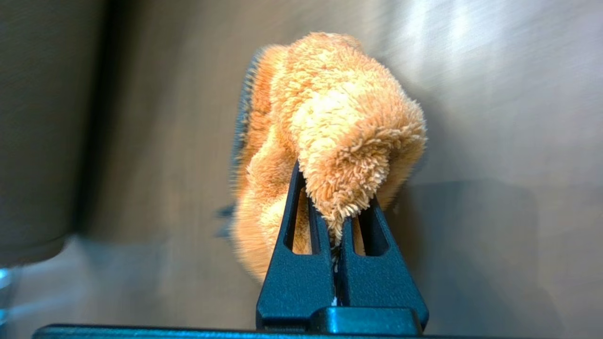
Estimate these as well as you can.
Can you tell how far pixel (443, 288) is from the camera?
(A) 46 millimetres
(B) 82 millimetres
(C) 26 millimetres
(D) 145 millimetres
D
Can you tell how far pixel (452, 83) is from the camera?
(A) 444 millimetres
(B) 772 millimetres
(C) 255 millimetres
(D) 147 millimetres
D
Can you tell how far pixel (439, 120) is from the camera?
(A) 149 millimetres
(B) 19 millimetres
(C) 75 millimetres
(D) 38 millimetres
A
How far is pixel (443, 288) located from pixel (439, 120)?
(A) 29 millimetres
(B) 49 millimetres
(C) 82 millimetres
C
